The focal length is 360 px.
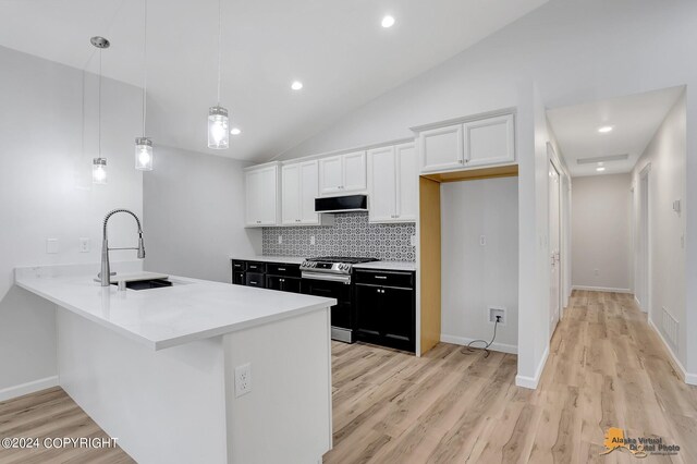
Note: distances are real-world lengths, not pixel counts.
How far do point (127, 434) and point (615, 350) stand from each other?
437 cm

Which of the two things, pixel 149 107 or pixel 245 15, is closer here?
pixel 245 15

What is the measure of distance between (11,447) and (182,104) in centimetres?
320

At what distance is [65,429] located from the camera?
7.71ft

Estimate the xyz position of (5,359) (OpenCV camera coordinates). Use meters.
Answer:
(-2.62, 0.98, 2.79)

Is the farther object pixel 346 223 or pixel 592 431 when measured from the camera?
pixel 346 223

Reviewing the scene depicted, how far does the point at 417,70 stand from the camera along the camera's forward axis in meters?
4.16

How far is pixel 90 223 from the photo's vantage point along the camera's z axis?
10.4ft

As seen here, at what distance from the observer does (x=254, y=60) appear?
351 centimetres

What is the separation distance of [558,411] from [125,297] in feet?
9.33

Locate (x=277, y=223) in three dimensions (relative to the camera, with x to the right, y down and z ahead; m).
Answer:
(-1.01, -0.12, 5.17)

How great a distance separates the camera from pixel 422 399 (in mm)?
2695

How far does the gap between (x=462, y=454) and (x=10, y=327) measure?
3383 mm

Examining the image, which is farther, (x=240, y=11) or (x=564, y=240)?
(x=564, y=240)

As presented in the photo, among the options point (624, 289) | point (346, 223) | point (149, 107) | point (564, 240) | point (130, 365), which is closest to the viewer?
point (130, 365)

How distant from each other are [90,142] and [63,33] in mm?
833

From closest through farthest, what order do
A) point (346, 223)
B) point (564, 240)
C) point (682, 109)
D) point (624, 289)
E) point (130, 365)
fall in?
point (130, 365) → point (682, 109) → point (346, 223) → point (564, 240) → point (624, 289)

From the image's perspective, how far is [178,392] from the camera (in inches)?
65.9

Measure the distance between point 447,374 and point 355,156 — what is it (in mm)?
2562

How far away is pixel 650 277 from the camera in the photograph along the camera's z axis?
461 cm

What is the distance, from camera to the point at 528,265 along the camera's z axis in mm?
2883

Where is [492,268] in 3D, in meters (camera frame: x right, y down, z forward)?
(1.50, 0.38, 3.79)

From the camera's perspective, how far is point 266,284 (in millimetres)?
4848
